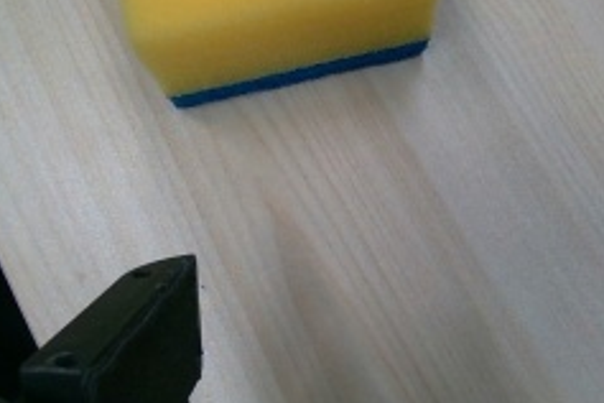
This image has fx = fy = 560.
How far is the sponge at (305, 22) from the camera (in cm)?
12.7
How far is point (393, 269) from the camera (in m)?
0.142
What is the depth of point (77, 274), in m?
0.141
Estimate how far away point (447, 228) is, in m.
0.144
